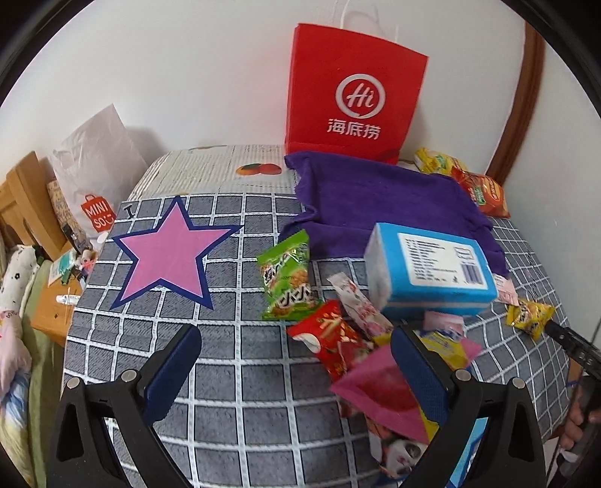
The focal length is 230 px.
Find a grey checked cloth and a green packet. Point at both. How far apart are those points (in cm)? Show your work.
Grey checked cloth: pixel (253, 416), depth ≈ 15.5 cm
Green packet: pixel (282, 265), depth ≈ 20.3 cm
Difference in the image plane ≈ 12.4 cm
Depth difference = 20.3 - 15.5 = 4.8 cm
Straight-line distance = √(difference in the image plane² + depth difference²) = √(12.4² + 4.8²) = 13.3 cm
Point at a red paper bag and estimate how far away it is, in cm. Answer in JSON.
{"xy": [353, 88], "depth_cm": 28.7}
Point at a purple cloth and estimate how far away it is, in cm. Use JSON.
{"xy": [345, 193], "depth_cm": 35.5}
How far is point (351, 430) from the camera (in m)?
0.150
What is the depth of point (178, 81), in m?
0.318
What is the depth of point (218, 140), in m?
0.447
